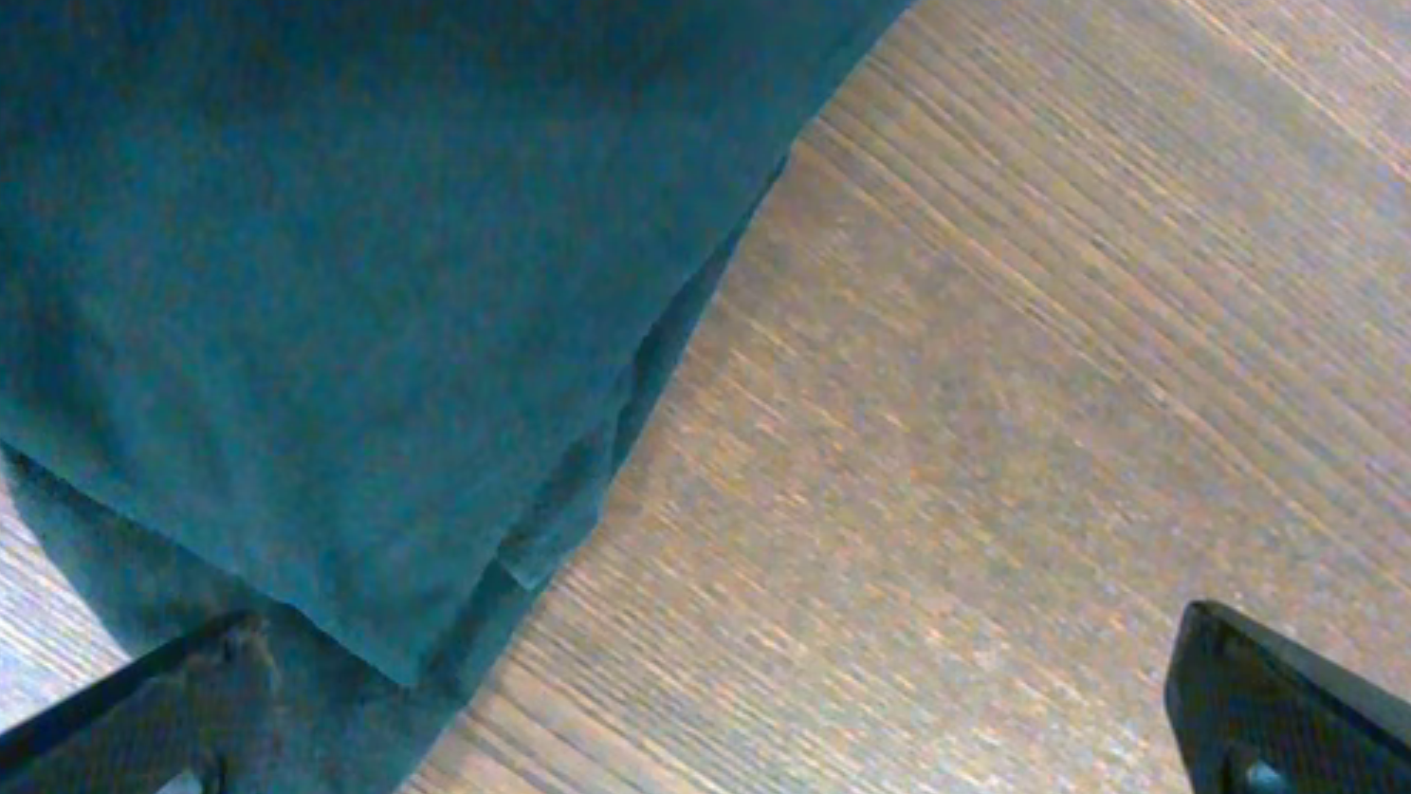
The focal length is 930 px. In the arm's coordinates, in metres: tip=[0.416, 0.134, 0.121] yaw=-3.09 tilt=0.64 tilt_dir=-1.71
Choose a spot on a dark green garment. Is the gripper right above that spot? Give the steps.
Dark green garment: at (320, 101)
Where the gripper would land: (651, 561)
Error right in the picture ≈ -0.080 m
Error up in the picture ≈ 0.105 m
Picture right, in the arm's axes = (cos(yaw), sin(yaw)) = (cos(-3.09), sin(-3.09)) = (-0.999, -0.052)
Picture up, in the arm's axes = (-sin(yaw), cos(yaw)) = (0.052, -0.999)
Move = error right × picture right + error up × picture up = -0.080 × (-0.999, -0.052) + 0.105 × (0.052, -0.999) = (0.085, -0.101) m
New position = tip + move = (0.416, 0.134) + (0.085, -0.101) = (0.501, 0.033) m
Distance to move = √(0.085² + (-0.101)²) = 0.132 m
Lined up (within 0.02 m)? 0.132 ≥ 0.02, so no
